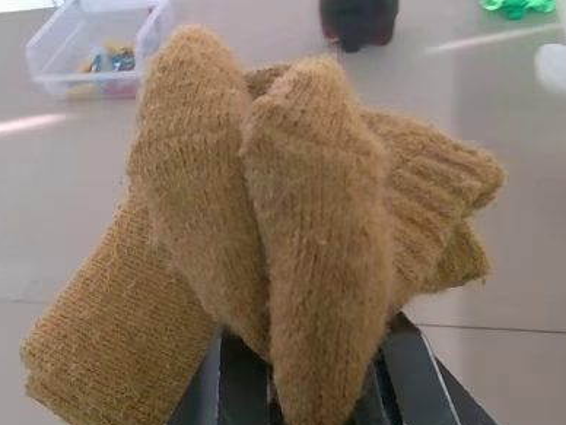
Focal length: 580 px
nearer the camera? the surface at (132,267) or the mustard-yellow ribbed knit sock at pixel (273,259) the mustard-yellow ribbed knit sock at pixel (273,259)
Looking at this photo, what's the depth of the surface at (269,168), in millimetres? About 67 millimetres from the camera.
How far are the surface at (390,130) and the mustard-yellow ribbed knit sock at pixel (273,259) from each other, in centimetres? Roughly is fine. Just about 3 centimetres.
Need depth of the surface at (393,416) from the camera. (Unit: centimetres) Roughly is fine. About 6 centimetres.
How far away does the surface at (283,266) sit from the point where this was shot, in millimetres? Around 64 millimetres.
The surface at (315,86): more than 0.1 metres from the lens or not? no
